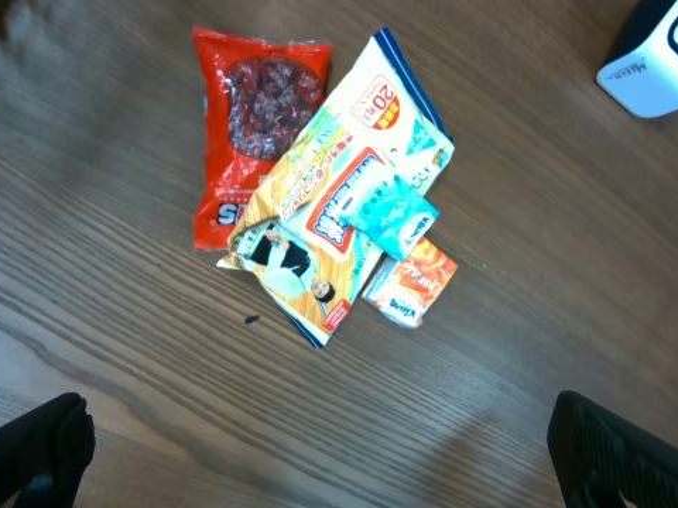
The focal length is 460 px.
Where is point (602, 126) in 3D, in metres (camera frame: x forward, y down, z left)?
(0.489, -0.135, -0.276)

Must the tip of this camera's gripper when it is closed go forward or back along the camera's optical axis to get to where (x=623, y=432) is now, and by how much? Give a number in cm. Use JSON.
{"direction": "back", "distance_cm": 2.0}

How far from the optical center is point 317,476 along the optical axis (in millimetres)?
409

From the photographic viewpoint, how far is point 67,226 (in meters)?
0.33

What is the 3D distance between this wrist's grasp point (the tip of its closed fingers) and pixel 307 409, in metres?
0.33

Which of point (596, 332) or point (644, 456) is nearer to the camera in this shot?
point (644, 456)

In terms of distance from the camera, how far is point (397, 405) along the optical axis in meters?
0.43

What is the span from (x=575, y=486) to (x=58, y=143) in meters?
0.37

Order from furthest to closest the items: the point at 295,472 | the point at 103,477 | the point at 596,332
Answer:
the point at 596,332
the point at 295,472
the point at 103,477

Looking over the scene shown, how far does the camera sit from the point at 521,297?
46.8 cm

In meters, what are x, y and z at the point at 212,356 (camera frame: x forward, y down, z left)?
(0.374, 0.084, 0.104)

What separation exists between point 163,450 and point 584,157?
490 millimetres

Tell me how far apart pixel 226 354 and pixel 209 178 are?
5.71 inches

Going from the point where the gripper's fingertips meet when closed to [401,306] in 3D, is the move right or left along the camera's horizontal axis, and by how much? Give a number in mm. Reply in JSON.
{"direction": "right", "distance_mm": 58}

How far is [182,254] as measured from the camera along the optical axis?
362 millimetres

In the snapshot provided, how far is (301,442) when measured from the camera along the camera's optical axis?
0.40 metres

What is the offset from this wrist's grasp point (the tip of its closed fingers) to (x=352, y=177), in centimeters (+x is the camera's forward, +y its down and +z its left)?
(26.0, -9.3, -1.5)

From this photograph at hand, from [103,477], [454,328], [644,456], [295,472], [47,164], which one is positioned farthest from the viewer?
[454,328]

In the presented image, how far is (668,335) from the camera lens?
53.6cm

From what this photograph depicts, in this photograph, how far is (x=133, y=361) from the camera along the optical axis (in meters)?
0.35

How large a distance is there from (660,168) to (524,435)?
33.0cm

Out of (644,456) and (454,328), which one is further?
(454,328)

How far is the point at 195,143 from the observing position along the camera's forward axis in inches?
14.18

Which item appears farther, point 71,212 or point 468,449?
point 468,449

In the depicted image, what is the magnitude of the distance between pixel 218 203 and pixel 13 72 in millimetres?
172

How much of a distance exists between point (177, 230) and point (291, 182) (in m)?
0.10

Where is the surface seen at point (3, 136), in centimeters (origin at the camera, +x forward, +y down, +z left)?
(31.7, -8.5, 24.1)
